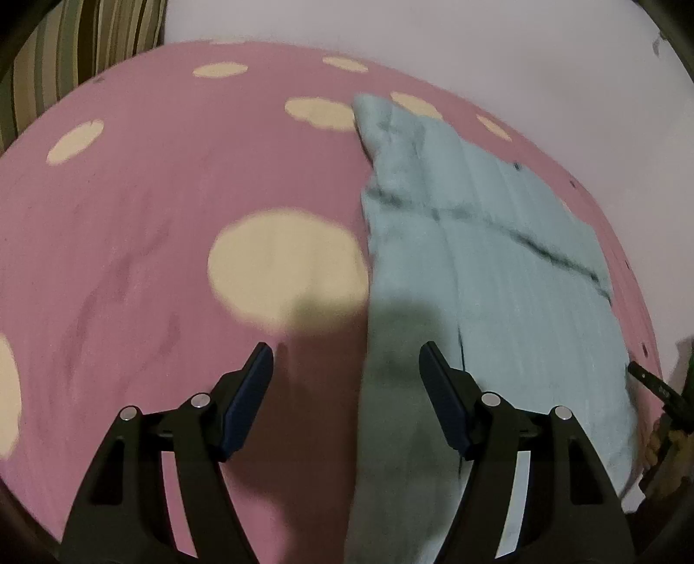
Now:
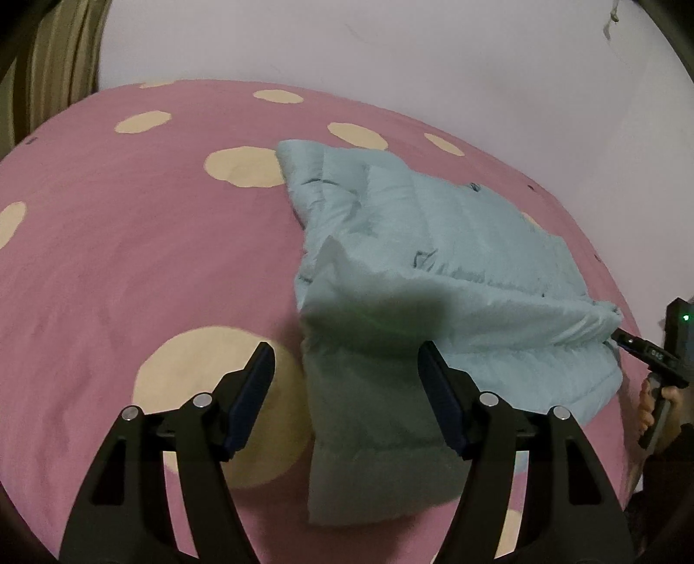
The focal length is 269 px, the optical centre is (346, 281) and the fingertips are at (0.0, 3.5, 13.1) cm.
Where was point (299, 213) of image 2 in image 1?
[369, 149]
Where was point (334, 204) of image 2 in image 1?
[398, 145]
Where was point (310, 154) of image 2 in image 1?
[381, 105]
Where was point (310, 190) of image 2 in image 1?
[380, 131]
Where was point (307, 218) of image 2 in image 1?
[377, 152]
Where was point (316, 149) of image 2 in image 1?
[386, 103]
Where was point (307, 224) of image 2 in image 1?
[376, 157]
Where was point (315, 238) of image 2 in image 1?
[385, 163]
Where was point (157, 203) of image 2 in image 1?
[244, 129]
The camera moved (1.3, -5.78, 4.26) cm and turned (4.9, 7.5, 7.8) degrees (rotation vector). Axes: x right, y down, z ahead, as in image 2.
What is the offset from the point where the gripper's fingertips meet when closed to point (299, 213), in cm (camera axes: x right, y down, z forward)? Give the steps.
Match in image 1: (369, 149)
Lens distortion: too large to triangulate
Depth by eye ≈ 21.8 cm
Right of the camera ≈ -4.0 cm
Down from the camera ≈ -5.7 cm
From the fingertips = (right, down, depth) - fingertips = (-4.0, -5.7, 21.8) - (0.0, 3.5, 13.1) = (-4.0, -9.2, 8.7) cm
Is that point where the fingertips would close? no
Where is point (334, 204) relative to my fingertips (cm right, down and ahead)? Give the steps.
Match in image 1: (398, 145)
Lens distortion: too large to triangulate
Depth by eye ≈ 21.0 cm
Right of the camera ≈ -1.0 cm
Down from the camera ≈ -6.3 cm
From the fingertips = (right, down, depth) - fingertips = (-1.0, -6.3, 21.0) - (0.0, 3.5, 13.1) = (-1.0, -9.8, 7.9) cm
Is that point where the fingertips would close? no
